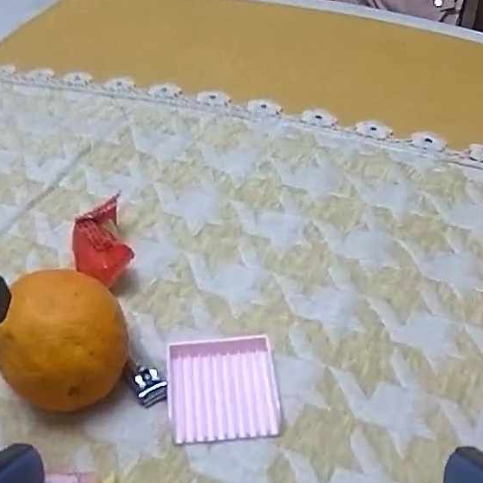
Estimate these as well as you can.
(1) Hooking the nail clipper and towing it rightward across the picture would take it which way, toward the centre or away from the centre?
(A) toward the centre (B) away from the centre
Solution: A
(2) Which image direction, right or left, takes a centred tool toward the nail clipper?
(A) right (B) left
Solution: B
